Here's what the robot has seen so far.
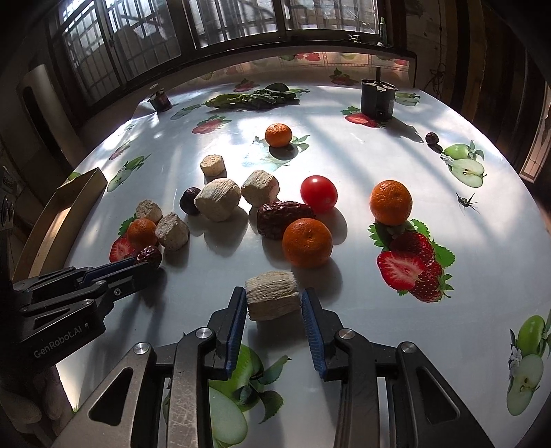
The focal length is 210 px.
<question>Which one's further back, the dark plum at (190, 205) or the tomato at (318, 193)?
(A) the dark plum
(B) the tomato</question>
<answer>(A)</answer>
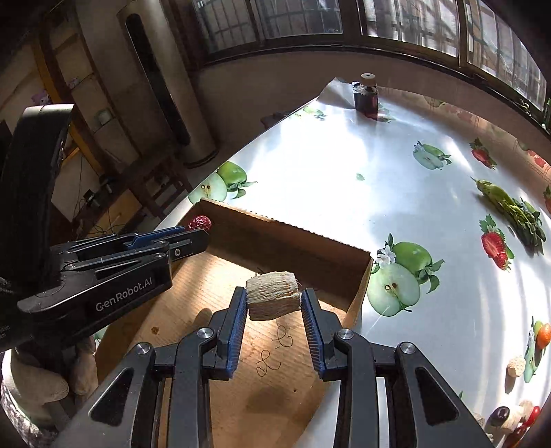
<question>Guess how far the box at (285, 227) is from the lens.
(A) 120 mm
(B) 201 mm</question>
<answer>(B)</answer>
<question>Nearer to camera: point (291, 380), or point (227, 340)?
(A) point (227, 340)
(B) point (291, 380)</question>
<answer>(A)</answer>
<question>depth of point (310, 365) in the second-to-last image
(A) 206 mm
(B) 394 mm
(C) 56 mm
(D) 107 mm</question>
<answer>(D)</answer>
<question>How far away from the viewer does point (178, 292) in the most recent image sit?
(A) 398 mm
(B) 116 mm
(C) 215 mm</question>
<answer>(C)</answer>
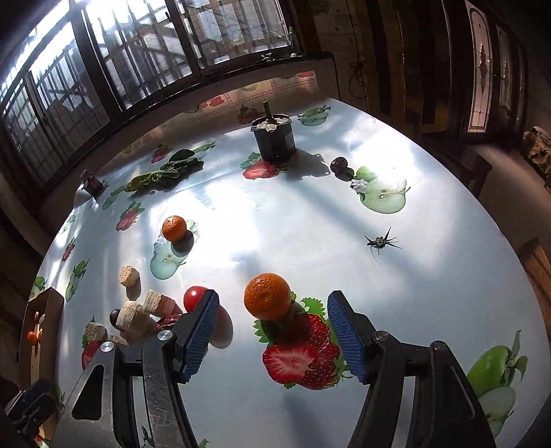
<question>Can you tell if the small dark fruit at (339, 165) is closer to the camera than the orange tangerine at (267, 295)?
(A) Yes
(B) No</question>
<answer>(B)</answer>
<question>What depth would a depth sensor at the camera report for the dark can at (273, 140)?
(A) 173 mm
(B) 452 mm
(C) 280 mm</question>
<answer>(C)</answer>
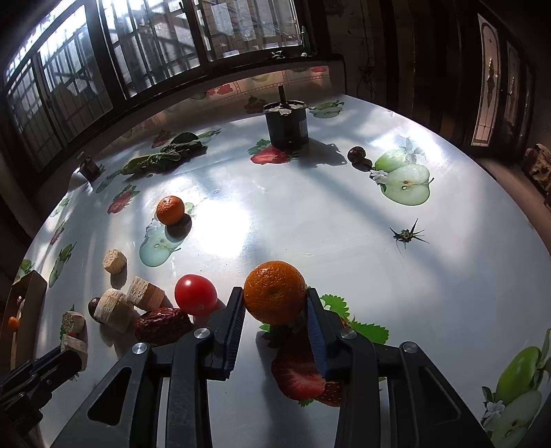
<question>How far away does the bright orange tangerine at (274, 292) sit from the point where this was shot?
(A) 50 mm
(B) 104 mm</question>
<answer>(B)</answer>
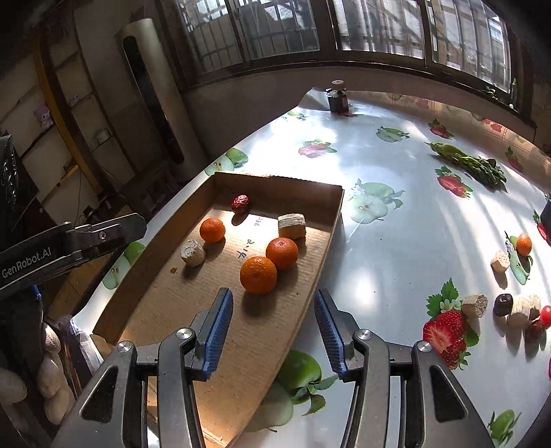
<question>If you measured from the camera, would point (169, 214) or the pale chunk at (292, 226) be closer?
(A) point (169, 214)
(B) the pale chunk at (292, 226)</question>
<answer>(B)</answer>
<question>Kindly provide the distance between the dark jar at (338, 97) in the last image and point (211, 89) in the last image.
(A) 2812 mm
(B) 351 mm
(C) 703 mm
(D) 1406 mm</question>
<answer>(D)</answer>
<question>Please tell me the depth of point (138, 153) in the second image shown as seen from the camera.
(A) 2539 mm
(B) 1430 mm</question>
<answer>(B)</answer>
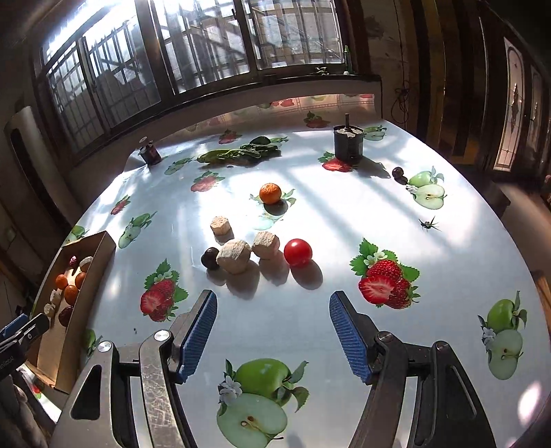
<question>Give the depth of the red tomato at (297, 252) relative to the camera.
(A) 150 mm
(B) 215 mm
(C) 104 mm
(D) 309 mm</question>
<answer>(B)</answer>
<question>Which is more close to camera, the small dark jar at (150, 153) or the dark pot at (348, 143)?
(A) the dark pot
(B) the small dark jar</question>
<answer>(A)</answer>
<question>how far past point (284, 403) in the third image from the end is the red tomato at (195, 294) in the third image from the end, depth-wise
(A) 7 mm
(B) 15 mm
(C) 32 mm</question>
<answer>(C)</answer>
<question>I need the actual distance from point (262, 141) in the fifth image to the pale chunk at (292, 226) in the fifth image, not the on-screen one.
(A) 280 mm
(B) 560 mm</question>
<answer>(A)</answer>
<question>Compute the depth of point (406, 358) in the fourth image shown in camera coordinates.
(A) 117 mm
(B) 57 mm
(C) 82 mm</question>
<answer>(B)</answer>
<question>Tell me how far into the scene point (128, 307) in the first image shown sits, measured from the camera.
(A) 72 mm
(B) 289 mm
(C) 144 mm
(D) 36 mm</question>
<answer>(C)</answer>
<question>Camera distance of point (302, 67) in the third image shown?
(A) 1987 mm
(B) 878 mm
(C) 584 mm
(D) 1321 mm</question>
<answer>(B)</answer>
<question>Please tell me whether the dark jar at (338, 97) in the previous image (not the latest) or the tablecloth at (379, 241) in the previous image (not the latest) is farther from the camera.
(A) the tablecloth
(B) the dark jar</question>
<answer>(B)</answer>
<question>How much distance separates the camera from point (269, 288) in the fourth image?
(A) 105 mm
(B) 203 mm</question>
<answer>(A)</answer>
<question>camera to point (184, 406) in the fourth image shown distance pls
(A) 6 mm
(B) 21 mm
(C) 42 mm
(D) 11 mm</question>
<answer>(C)</answer>
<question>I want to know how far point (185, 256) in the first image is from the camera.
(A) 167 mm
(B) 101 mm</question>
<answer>(A)</answer>
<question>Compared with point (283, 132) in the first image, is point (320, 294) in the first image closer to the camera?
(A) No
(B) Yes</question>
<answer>(B)</answer>
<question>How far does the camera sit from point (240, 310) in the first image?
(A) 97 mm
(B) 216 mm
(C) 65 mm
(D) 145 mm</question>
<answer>(A)</answer>
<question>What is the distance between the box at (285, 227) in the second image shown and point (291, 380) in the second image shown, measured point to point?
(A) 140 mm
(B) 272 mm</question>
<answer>(A)</answer>
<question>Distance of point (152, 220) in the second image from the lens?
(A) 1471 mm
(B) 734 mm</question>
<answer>(A)</answer>
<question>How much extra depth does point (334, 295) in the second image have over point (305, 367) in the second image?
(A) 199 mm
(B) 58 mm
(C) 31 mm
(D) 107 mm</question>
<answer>(C)</answer>
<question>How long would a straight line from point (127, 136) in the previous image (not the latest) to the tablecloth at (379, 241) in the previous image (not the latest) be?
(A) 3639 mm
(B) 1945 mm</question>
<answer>(B)</answer>
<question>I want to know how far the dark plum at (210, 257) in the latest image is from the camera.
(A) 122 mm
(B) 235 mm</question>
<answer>(B)</answer>
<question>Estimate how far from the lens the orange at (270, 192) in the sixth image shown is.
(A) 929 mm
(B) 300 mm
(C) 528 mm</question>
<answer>(B)</answer>
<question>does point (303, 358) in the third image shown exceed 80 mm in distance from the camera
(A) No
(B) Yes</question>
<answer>(B)</answer>
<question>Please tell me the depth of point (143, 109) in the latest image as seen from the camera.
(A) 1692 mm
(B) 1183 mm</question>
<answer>(B)</answer>
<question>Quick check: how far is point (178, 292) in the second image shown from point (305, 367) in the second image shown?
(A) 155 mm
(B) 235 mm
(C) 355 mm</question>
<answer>(A)</answer>
